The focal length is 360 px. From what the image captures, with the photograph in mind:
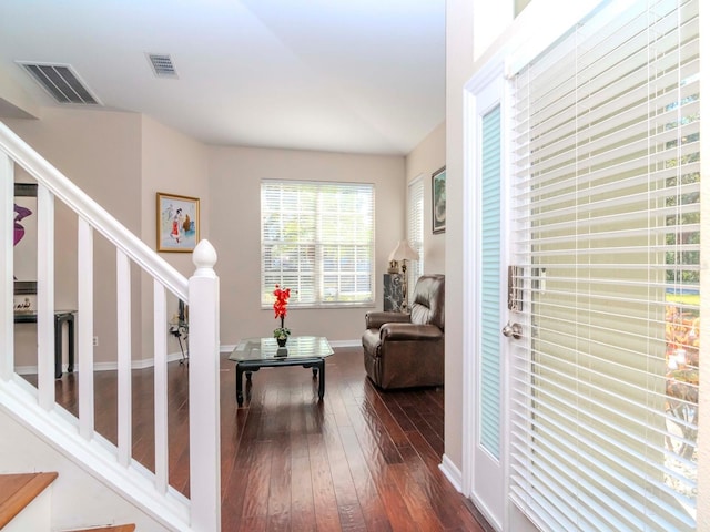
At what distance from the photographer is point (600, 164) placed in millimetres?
1131

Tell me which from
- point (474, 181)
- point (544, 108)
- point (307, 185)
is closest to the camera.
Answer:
point (544, 108)

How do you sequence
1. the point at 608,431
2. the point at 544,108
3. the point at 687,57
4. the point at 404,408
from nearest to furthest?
1. the point at 687,57
2. the point at 608,431
3. the point at 544,108
4. the point at 404,408

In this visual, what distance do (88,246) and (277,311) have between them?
2.12 metres

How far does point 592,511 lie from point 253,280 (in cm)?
452

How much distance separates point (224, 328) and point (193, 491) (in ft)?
12.7

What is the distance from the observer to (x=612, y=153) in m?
1.03

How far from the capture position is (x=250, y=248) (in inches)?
199

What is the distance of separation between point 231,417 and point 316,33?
2.91m

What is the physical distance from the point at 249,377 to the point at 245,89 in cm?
272

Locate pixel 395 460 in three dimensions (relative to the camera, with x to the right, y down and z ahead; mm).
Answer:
(242, 1163, 2176)

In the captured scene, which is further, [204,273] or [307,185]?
[307,185]

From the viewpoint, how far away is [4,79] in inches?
129

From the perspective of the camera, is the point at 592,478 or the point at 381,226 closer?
the point at 592,478

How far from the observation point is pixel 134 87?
3404 millimetres

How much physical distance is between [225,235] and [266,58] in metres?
2.64

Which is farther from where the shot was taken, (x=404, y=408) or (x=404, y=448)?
(x=404, y=408)

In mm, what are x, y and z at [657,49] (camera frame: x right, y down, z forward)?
(760, -545, 916)

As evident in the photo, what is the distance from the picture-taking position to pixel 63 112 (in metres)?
3.89

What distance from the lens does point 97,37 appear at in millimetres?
2668

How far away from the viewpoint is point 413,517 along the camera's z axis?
1688 millimetres

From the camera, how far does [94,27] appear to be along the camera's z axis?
2562 millimetres

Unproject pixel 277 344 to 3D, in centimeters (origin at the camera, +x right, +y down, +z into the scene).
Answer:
(-73, 74, 346)
